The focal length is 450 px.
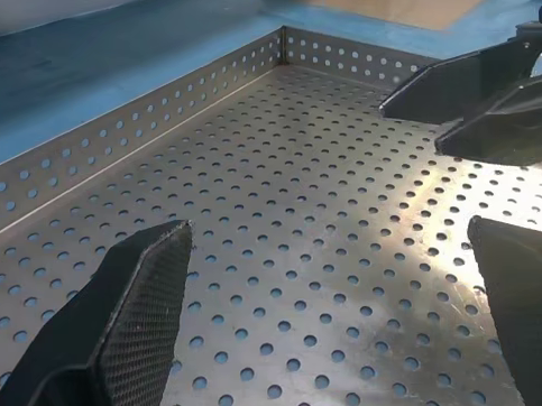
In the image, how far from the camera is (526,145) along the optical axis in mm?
153

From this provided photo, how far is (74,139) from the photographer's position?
0.300 m

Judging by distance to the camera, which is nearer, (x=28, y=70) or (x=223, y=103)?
(x=223, y=103)

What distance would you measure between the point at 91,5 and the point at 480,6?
1.846 feet

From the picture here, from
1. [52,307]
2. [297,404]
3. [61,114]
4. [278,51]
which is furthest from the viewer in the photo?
[278,51]

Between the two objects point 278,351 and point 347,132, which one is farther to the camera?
point 347,132

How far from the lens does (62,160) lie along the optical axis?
296 mm

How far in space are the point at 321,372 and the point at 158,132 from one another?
0.237m

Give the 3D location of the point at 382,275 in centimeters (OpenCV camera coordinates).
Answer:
(6.0, 3.9, 23.6)

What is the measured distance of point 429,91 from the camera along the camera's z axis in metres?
0.212

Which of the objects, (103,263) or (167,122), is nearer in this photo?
(103,263)

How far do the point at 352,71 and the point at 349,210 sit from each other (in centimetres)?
20.6

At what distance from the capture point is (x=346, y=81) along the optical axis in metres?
0.436

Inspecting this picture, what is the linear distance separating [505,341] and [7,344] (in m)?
0.213

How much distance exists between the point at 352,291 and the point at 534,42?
147mm

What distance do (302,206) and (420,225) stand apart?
2.91 inches

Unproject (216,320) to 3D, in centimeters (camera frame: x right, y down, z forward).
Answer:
(-2.7, 5.8, 21.8)

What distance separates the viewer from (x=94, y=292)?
7.0cm

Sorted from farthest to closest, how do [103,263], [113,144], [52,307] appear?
1. [113,144]
2. [52,307]
3. [103,263]

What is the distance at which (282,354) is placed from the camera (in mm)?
200

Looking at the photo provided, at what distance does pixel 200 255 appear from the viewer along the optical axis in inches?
9.94

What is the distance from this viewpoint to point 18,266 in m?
0.249

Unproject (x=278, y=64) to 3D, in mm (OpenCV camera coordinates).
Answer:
(8, -148, 468)
